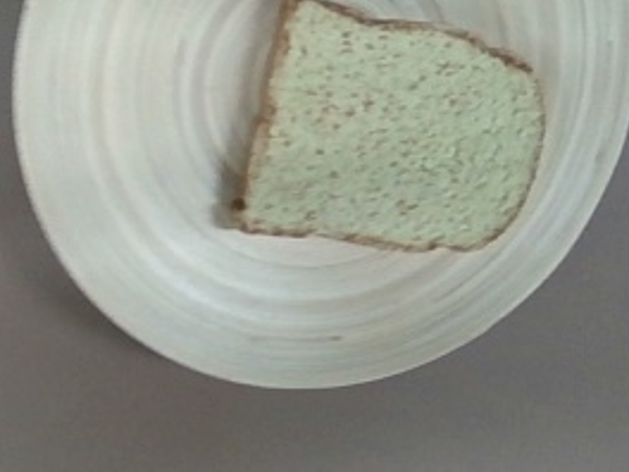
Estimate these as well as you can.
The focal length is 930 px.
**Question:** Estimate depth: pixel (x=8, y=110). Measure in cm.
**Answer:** Roughly 42.7 centimeters.

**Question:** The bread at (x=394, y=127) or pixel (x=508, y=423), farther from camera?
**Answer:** Pixel (x=508, y=423) is further away.

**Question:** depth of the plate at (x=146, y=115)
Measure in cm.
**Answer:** That's 42.9 centimeters.

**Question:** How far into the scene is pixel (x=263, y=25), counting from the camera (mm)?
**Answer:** 440 millimeters or so.

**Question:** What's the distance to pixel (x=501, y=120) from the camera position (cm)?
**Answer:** The camera is 46.7 centimeters from pixel (x=501, y=120).

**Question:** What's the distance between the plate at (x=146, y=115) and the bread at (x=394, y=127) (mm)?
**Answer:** 121 millimeters or so.

